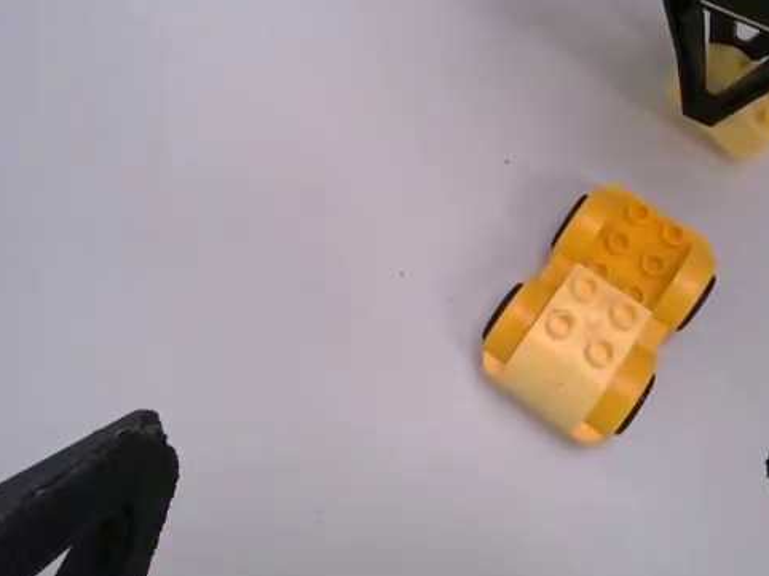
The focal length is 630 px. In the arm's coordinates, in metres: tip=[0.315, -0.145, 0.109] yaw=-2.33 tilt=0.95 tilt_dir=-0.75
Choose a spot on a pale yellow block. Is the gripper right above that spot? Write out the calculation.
Pale yellow block: at (557, 374)
Spot straight below the gripper: (475, 511)
Error right in the picture ≈ 0.028 m
Error up in the picture ≈ 0.040 m
Picture right, in the arm's axes = (cos(yaw), sin(yaw)) = (cos(-2.33), sin(-2.33)) = (-0.688, -0.725)
Picture up, in the arm's axes = (-sin(yaw), cos(yaw)) = (0.725, -0.688)
Move = error right × picture right + error up × picture up = 0.028 × (-0.688, -0.725) + 0.040 × (0.725, -0.688) = (0.010, -0.048) m
Target = tip + move = (0.315, -0.145) + (0.010, -0.048) = (0.325, -0.193) m
Distance to move = √(0.010² + (-0.048)²) = 0.049 m
Lined up (within 0.02 m)? 0.049 ≥ 0.02, so no
